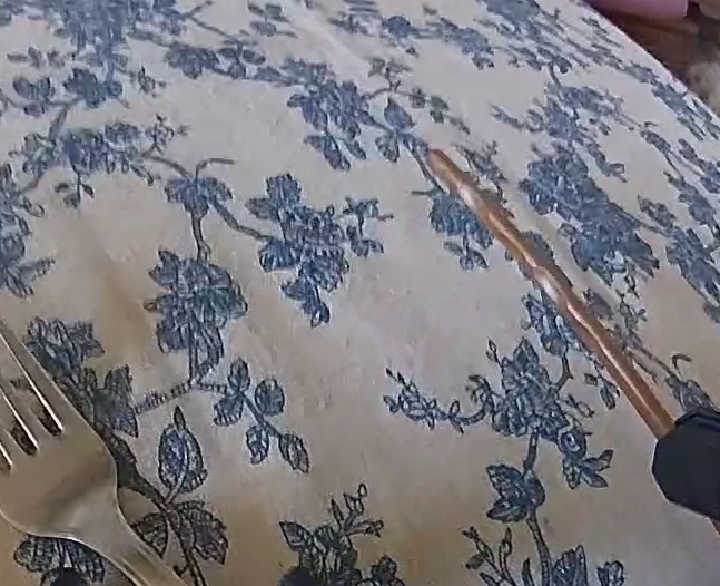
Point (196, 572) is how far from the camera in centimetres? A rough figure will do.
12
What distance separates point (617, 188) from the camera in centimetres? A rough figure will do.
27
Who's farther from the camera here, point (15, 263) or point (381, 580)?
point (15, 263)
